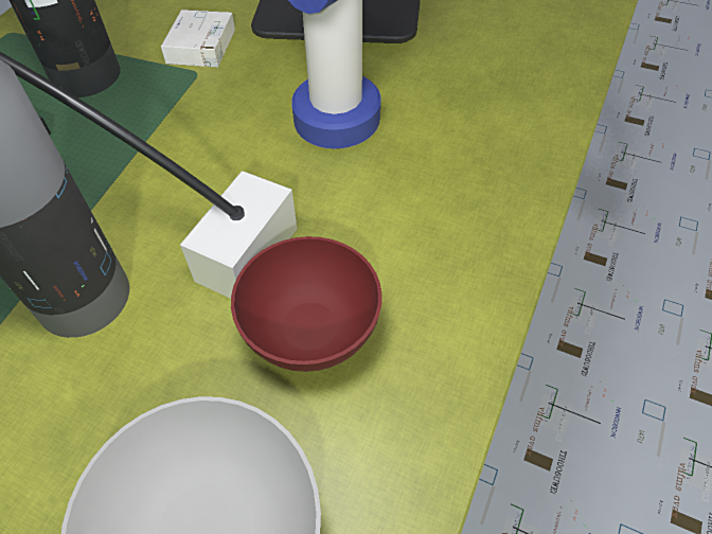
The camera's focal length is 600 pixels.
So which is further, the spot at (461, 66) or the spot at (167, 511)?
spot at (461, 66)
By what amount is the bowl at (306, 303) deeper than the spot at (24, 283)? Report lengths in centimeters. Digits only.
8.8
The box at (198, 38): less than 41 centimetres from camera? (Y/N)
N.
What is the depth separation between the spot at (170, 414) and the spot at (334, 312), the farther of the two? Report lengths in centimeters. Digits only.
9.8
Estimate the distance between the camera and the spot at (345, 78). Report lengths in centimeters. Digits only.
60.9
distance camera the spot at (253, 237)
Report lengths in centimeters. Digits only.
51.2
